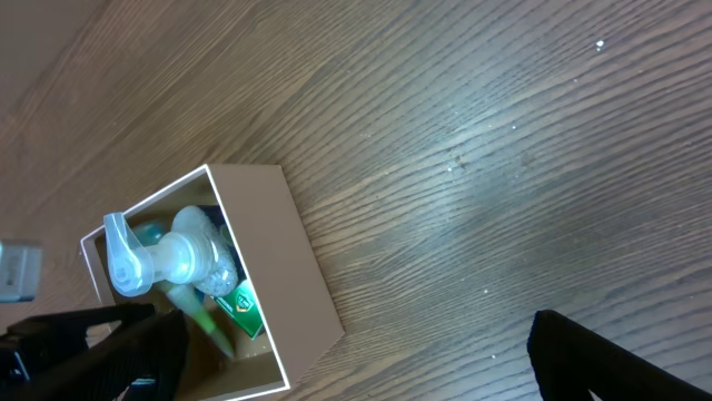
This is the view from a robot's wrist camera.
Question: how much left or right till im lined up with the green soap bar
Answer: Left 121 mm

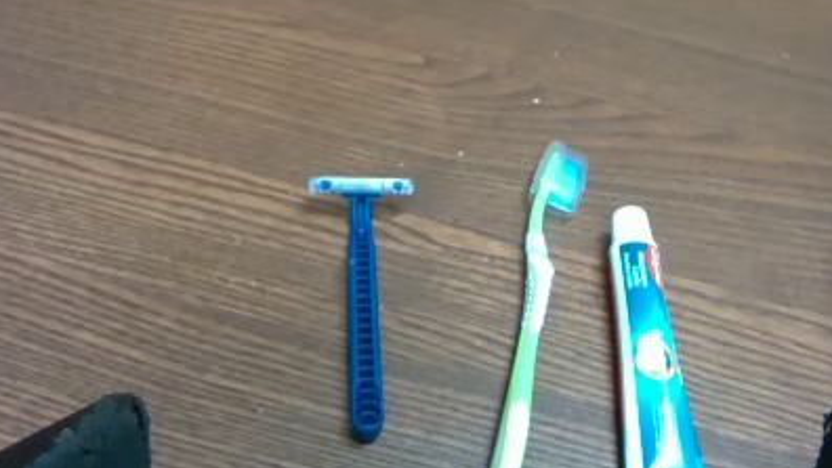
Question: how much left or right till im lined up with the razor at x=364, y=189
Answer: Left 53 mm

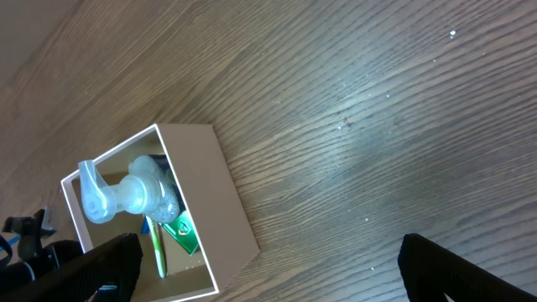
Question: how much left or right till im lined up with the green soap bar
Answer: Left 120 mm

